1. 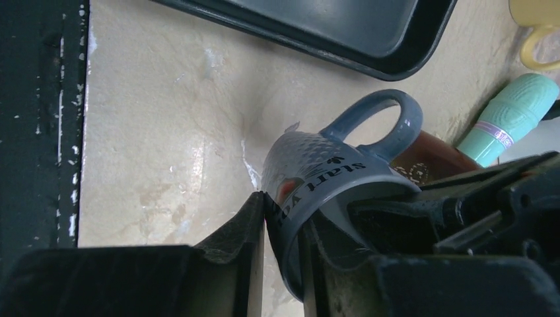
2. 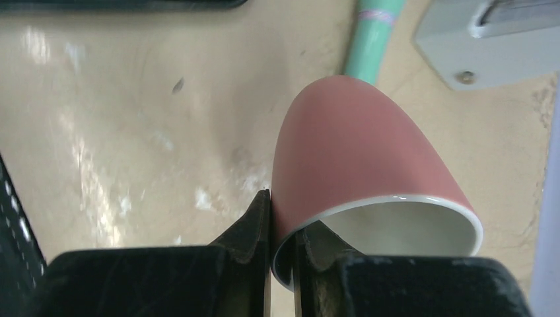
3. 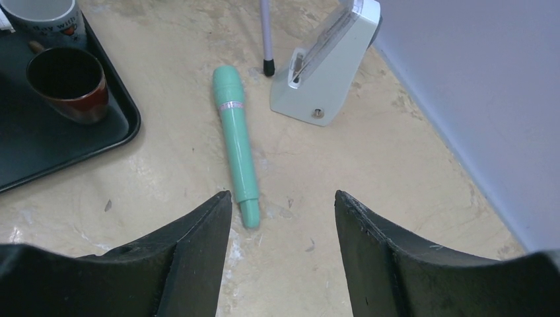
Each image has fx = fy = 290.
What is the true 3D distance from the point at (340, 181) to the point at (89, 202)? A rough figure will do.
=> 35cm
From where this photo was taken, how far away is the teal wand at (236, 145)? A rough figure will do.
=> 39cm
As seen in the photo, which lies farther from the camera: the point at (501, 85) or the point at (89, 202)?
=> the point at (501, 85)
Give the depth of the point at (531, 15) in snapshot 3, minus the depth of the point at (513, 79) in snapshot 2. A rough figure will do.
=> 12cm
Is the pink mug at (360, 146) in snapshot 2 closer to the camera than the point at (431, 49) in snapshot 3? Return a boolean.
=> true
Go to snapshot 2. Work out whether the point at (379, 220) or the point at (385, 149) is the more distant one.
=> the point at (379, 220)
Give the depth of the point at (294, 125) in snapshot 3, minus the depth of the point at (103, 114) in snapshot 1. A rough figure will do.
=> 29cm
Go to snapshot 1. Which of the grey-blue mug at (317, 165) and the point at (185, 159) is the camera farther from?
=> the point at (185, 159)
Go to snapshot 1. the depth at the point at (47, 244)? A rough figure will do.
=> 20cm
